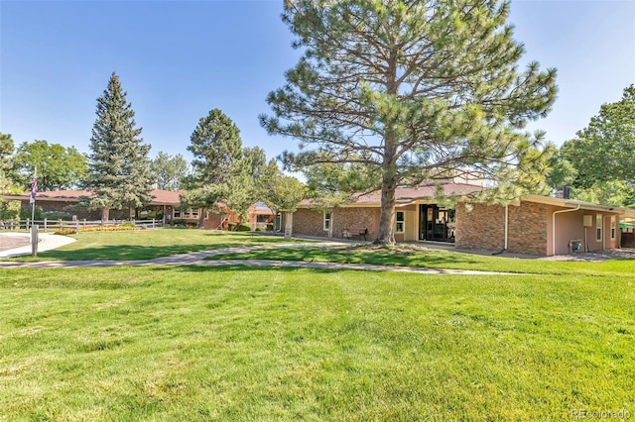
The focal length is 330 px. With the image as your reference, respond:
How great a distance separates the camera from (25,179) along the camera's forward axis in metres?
40.7

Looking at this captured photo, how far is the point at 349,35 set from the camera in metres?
11.6

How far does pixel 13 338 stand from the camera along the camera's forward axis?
407 cm

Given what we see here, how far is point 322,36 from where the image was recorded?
1168cm

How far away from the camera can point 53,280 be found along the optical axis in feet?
23.9

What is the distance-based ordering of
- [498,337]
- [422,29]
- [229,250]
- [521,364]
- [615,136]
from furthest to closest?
[615,136]
[229,250]
[422,29]
[498,337]
[521,364]

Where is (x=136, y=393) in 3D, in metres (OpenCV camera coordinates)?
(-1.49, 1.50, 2.73)

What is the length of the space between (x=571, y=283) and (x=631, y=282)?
4.80ft

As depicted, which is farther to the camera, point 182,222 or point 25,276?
point 182,222

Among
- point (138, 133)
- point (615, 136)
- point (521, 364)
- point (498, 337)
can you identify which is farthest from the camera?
point (138, 133)

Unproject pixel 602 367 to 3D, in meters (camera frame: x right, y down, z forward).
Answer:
(2.54, 1.39, 2.96)

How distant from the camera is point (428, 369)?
2.96 m

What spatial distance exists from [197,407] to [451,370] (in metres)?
2.12

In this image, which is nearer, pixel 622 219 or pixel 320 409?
pixel 320 409

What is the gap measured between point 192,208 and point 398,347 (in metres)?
35.4

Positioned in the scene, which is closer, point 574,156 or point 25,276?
point 25,276

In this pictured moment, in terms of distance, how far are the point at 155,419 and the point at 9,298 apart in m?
5.47

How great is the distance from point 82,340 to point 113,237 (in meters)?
17.1

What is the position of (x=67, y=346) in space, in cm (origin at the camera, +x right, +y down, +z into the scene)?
(-285, 155, 380)

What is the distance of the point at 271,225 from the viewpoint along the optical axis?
101ft

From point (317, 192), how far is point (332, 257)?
10.5ft

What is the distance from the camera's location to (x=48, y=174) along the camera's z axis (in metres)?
44.9

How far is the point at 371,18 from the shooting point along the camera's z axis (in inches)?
418
